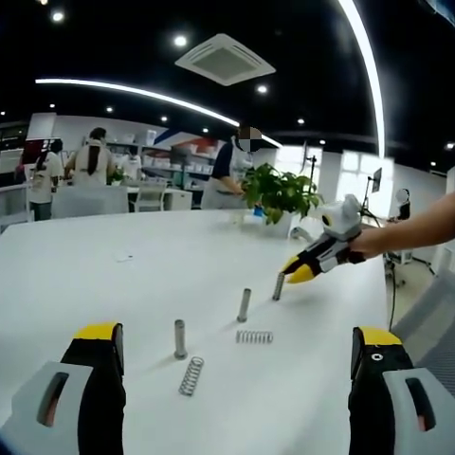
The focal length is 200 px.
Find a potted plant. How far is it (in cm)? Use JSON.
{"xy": [282, 193], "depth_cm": 86.4}
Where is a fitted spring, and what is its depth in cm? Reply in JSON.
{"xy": [196, 362], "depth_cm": 19.6}
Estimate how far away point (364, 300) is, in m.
0.400
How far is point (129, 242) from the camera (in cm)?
56.8
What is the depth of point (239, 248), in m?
0.670
